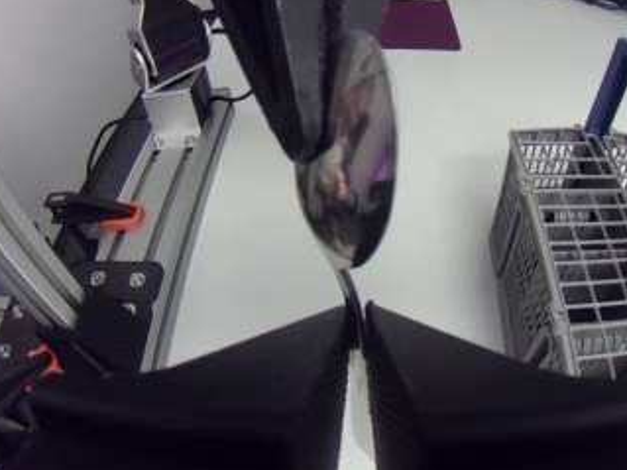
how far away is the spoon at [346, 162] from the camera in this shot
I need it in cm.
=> About 7.8 centimetres
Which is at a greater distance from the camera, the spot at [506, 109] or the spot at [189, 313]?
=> The spot at [506, 109]
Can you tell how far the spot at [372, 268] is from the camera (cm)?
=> About 38.3 centimetres
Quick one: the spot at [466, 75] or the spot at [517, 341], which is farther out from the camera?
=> The spot at [466, 75]
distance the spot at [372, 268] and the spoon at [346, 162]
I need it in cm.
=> About 31.1 centimetres
